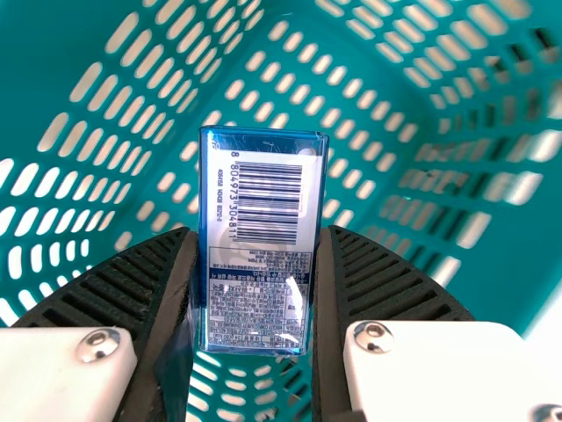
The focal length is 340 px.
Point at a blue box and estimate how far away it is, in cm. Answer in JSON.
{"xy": [263, 137], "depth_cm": 10.6}
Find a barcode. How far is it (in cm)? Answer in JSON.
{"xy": [268, 202], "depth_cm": 11.1}
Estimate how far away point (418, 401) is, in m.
0.06
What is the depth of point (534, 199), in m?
0.17
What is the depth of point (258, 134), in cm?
10.6
